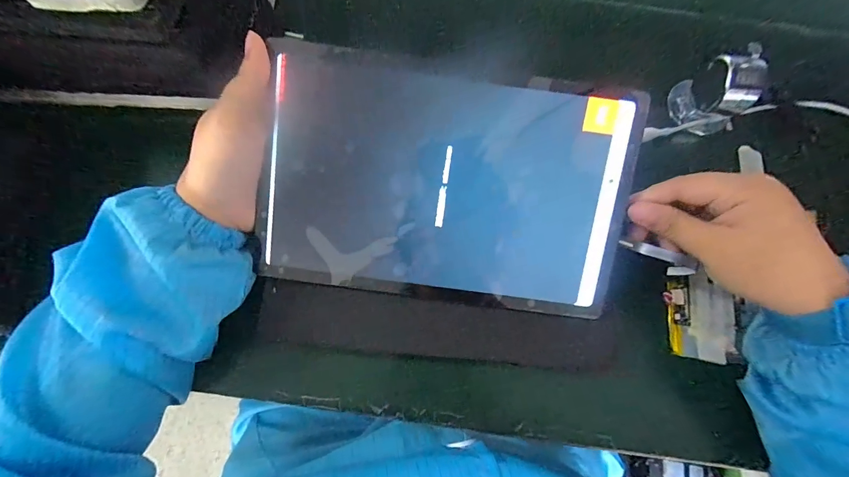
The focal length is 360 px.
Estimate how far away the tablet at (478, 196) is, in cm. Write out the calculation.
Edges: (267, 157), (625, 208)
Real span ≈ 23.8 cm
Apparent span = √((625 − 267)² + (208 − 157)²) = 362 px
Depth = focal length × real span ÷ apparent span = 360 × 23.8 ÷ 362 = 23.7 cm
